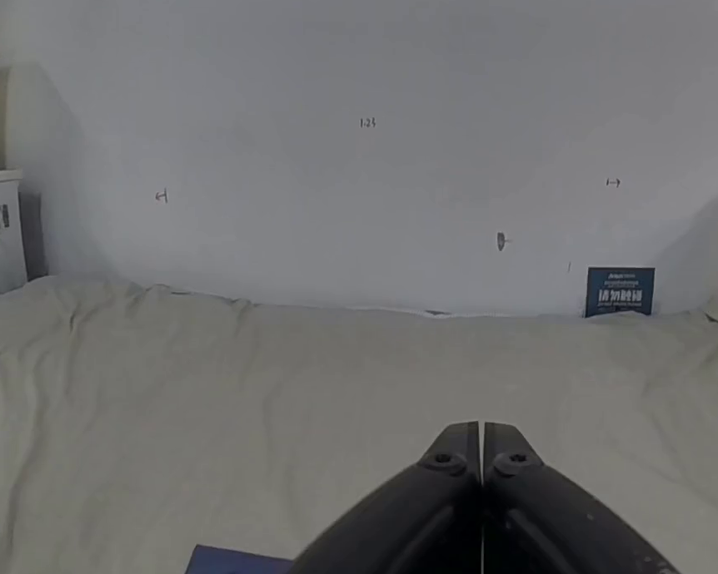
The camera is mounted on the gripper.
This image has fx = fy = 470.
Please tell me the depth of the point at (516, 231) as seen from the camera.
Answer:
109.5cm.
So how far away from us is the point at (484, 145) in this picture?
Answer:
106.3cm.
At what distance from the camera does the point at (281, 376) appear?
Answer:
82.9cm.
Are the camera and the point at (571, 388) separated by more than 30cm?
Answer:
Yes.
